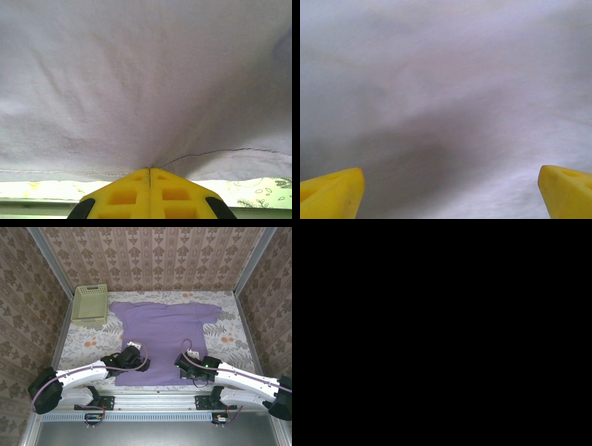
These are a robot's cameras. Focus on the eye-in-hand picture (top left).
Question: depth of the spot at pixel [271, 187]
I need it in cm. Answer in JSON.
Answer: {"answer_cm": 16.8}

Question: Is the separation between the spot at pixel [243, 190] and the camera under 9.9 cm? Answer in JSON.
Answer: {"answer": false}

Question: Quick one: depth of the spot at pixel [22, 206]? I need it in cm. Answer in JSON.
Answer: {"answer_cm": 20.4}

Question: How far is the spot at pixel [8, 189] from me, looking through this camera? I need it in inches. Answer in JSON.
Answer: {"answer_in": 8.0}

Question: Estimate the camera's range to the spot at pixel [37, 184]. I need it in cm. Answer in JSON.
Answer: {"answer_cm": 19.9}

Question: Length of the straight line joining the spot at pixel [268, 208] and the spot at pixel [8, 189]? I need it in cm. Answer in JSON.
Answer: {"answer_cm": 28.1}

